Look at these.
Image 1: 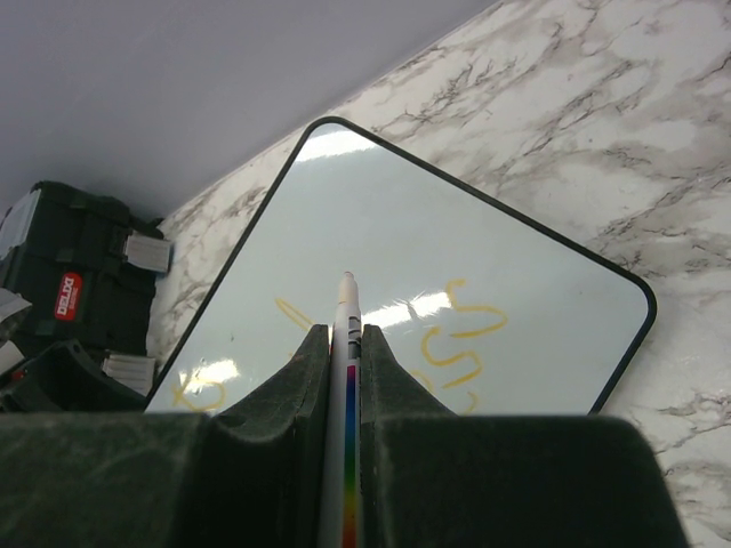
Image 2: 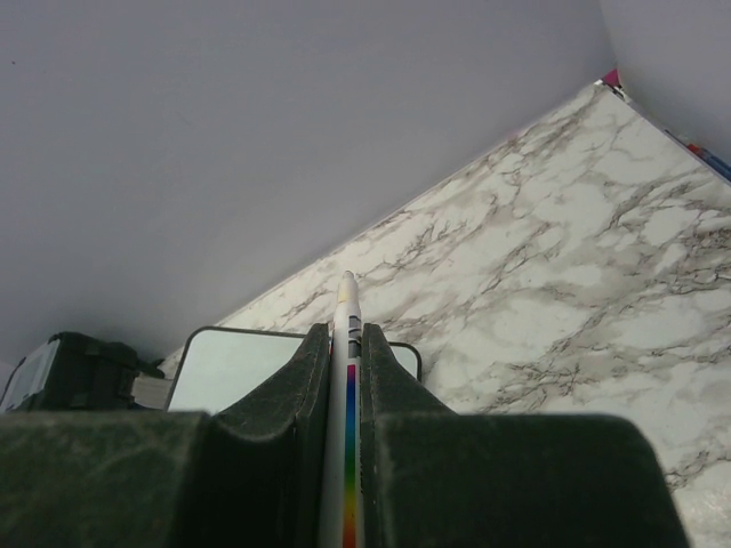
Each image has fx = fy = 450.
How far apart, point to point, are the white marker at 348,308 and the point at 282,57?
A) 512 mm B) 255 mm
A
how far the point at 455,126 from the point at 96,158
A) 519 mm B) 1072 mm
A
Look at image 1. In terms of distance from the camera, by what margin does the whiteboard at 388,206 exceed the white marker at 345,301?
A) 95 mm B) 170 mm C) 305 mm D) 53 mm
B
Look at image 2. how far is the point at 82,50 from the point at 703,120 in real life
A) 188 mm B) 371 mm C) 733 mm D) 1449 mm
C
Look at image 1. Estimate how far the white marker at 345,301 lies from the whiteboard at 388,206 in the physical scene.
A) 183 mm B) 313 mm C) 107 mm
A
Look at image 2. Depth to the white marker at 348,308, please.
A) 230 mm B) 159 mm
B
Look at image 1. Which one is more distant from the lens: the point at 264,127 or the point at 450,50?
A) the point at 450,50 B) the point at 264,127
B
